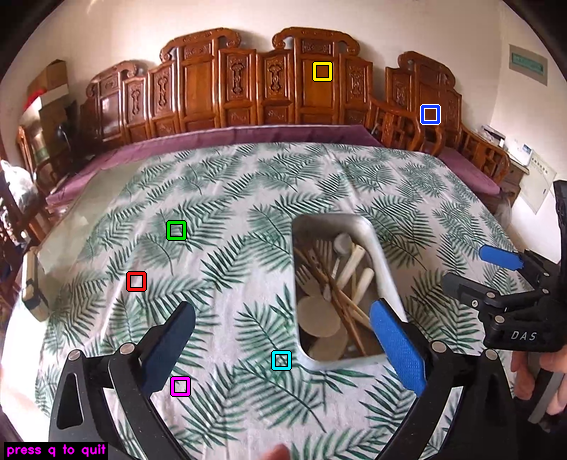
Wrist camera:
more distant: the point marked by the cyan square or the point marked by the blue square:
the point marked by the blue square
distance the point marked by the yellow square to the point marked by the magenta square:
1443 millimeters
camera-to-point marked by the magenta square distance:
191 millimeters
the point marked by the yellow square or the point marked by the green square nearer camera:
the point marked by the green square
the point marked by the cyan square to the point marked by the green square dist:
288 millimeters
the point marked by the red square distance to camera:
289 millimeters
